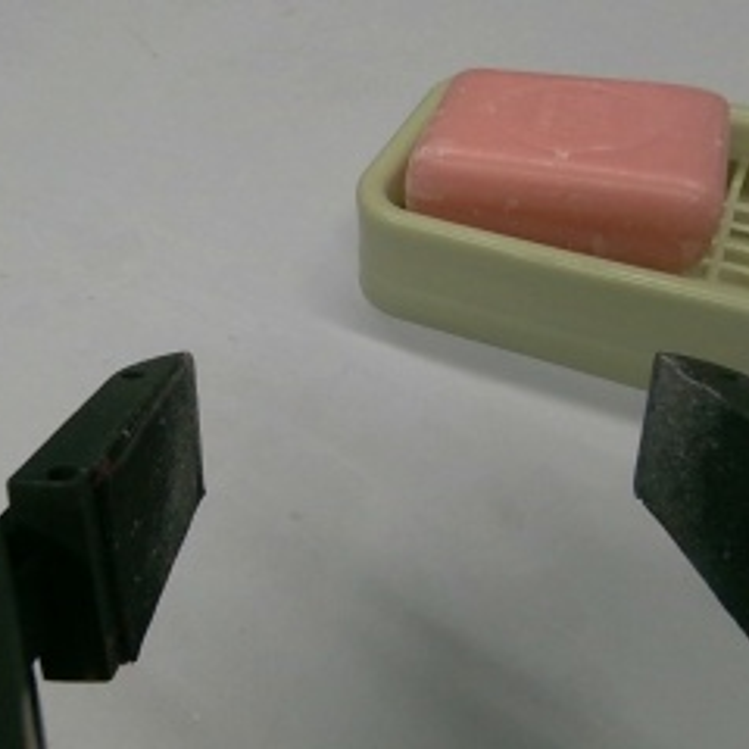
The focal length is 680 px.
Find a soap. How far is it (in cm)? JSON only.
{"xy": [569, 148], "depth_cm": 16.6}
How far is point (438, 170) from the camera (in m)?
0.17
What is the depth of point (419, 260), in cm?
17.8
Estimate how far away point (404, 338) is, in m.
0.19
